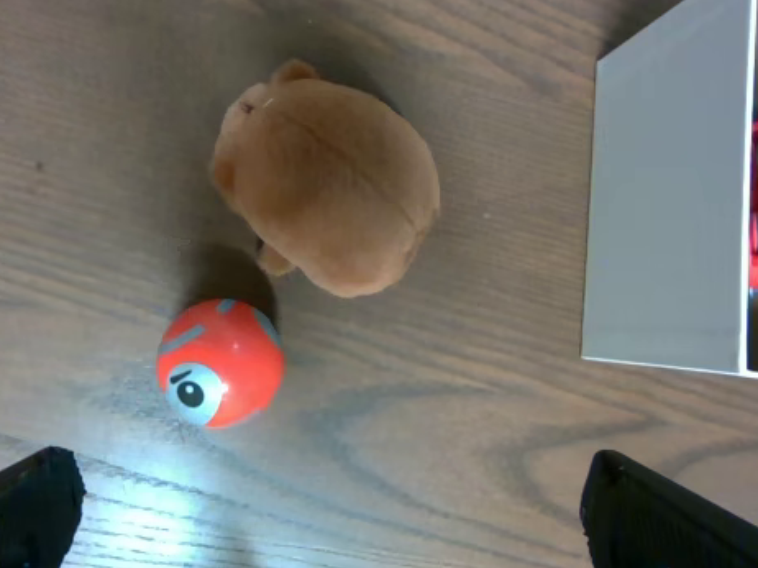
Question: Which piece, right or left, would the eye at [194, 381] land in if the picture were sliced top to bottom at a point between the eye and the brown plush toy?
[a] right
[b] left
Answer: b

Question: Trimming the picture from its left side, which would disappear sooner: the eye or the brown plush toy?
[a] the brown plush toy
[b] the eye
Answer: b

Question: Which direction, right or left, would you tug the orange ball to get it nearer the middle of the image?
[a] left
[b] right
Answer: b

Question: If you push the orange ball sideways from its right side, as seen from the camera, does it move away from the gripper or toward the gripper?
[a] away from the gripper
[b] toward the gripper
Answer: a

